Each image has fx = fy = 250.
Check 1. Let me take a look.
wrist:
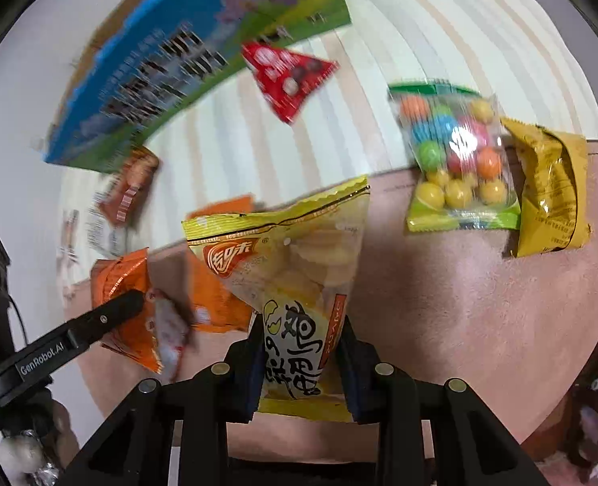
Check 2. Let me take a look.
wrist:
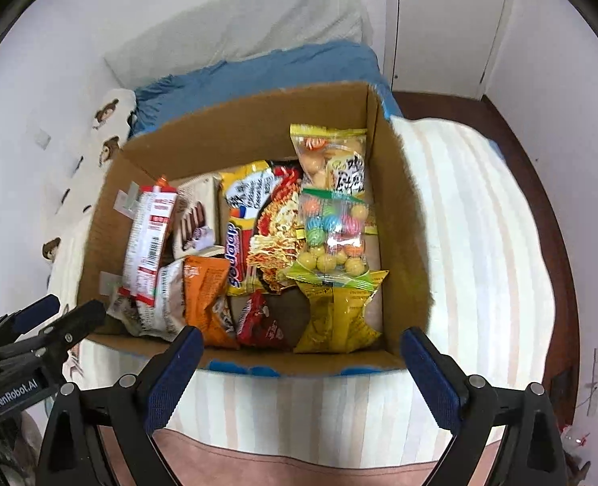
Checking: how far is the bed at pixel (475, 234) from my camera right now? 25.9 centimetres
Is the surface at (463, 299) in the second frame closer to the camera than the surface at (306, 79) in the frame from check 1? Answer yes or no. no
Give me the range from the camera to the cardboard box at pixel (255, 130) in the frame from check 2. 28.9 centimetres
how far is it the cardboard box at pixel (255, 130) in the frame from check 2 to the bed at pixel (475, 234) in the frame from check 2 31.1 centimetres
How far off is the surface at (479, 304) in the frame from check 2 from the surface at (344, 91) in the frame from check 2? 28.7 centimetres
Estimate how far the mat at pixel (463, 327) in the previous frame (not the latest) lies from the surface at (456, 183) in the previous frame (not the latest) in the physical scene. 10.3 centimetres
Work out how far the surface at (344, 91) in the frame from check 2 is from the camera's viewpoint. 22.9 centimetres
